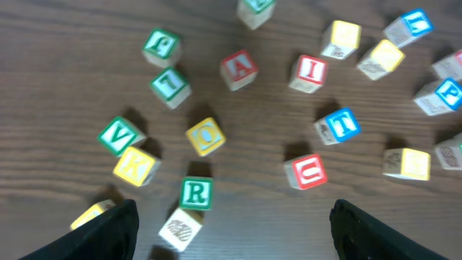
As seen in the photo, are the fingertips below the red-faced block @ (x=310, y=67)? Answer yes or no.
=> yes
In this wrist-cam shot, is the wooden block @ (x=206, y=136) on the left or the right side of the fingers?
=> left
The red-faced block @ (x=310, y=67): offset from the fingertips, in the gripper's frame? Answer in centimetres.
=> right 8.7 centimetres, up 2.0 centimetres and forward 19.3 centimetres
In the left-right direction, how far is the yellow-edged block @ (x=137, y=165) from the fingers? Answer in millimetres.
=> left 93 millimetres
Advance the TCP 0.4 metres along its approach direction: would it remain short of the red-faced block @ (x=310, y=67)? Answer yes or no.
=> no
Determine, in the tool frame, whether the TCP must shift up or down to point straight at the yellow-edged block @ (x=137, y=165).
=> down
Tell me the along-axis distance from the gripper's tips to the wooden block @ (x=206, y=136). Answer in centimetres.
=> about 14.1 centimetres
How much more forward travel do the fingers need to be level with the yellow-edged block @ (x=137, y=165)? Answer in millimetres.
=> about 119 millimetres
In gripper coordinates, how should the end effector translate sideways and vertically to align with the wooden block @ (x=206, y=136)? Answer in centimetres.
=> left 2.7 centimetres and down 3.9 centimetres
